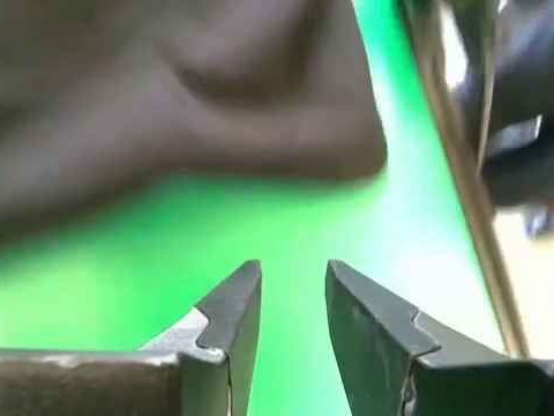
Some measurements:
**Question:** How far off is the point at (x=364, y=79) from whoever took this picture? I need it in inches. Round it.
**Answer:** Roughly 8 inches from the viewpoint.

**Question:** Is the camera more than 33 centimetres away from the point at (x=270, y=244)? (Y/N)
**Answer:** N

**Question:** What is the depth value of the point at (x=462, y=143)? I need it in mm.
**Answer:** I'd say 225 millimetres.

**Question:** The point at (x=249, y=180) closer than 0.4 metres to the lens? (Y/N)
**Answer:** Y

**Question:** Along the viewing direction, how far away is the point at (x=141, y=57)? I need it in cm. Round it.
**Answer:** 15 centimetres or so.

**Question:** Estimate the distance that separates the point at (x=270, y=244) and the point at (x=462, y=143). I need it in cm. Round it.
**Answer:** Somewhere around 13 centimetres.

